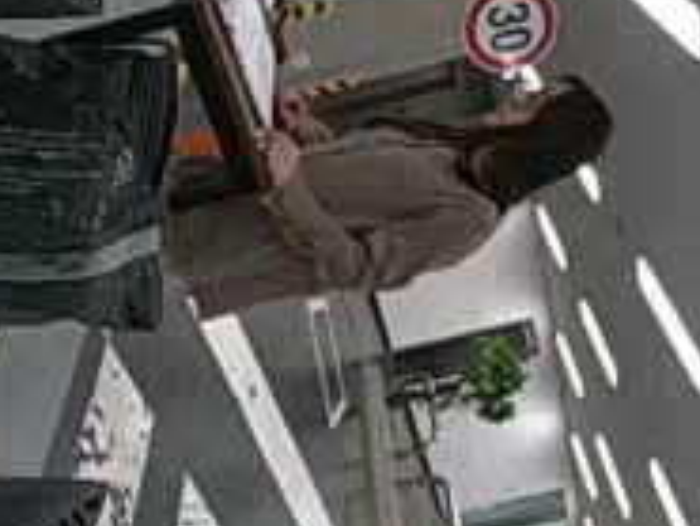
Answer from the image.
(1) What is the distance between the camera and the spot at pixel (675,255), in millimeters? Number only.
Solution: 5490
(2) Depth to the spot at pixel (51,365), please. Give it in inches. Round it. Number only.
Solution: 100
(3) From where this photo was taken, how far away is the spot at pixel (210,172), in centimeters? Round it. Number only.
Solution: 145
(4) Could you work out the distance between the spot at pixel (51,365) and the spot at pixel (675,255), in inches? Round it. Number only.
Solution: 170
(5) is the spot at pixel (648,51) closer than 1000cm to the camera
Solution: Yes
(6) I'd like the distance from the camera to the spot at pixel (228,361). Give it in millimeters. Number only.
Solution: 4335
